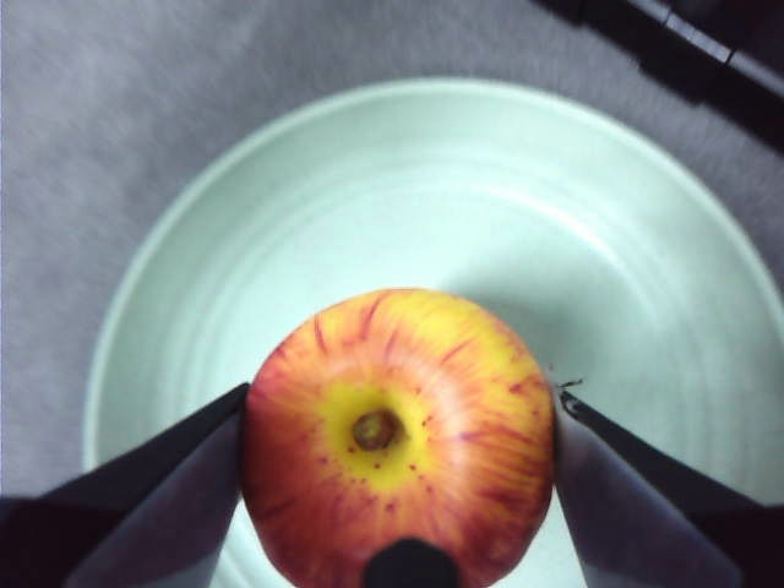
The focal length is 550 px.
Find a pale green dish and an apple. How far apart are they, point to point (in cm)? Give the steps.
Pale green dish: pixel (499, 195), depth ~ 17.7 cm
Apple: pixel (398, 415), depth ~ 10.8 cm
Offset in the image plane ~ 6.4 cm
Depth offset = 17.7 - 10.8 = 6.9 cm
Straight-line distance = sqrt(offset in the image plane**2 + depth offset**2) = sqrt(6.4**2 + 6.9**2) = 9.4 cm
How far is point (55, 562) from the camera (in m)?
0.063
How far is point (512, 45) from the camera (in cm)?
20.0
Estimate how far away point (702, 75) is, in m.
0.179
